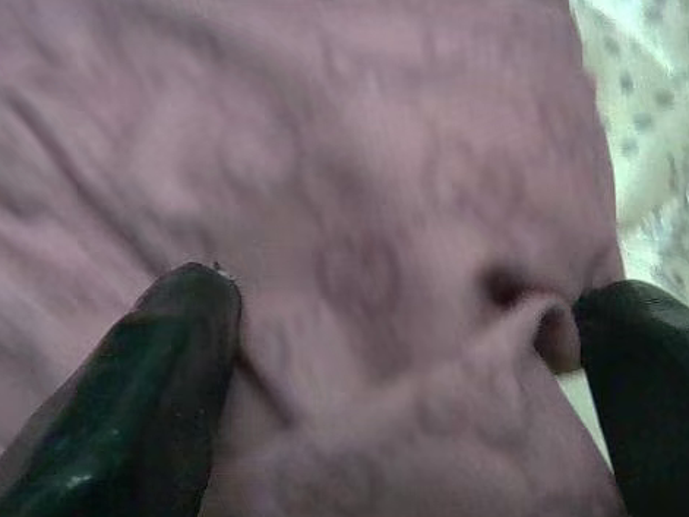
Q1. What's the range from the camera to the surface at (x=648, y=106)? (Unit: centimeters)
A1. 21 centimeters

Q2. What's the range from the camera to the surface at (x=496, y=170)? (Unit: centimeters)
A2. 10 centimeters

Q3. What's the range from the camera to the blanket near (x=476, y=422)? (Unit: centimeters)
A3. 8 centimeters

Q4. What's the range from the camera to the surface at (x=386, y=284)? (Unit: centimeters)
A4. 9 centimeters

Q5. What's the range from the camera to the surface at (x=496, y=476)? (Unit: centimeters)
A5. 8 centimeters

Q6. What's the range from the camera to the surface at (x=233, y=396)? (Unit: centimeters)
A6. 9 centimeters

